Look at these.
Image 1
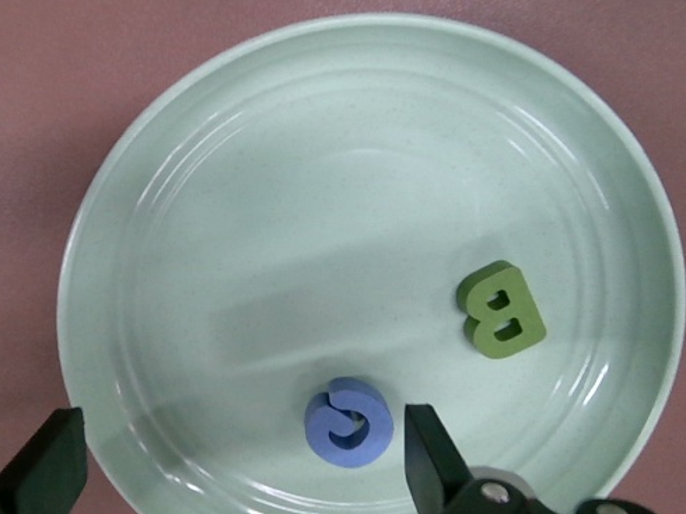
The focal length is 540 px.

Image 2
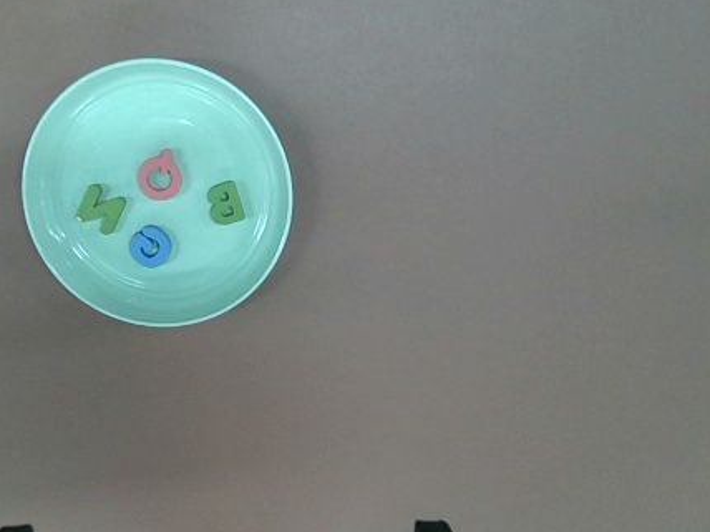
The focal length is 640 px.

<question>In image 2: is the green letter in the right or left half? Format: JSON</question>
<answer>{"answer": "left"}</answer>
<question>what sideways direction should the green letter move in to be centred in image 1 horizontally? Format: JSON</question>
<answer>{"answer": "left"}</answer>
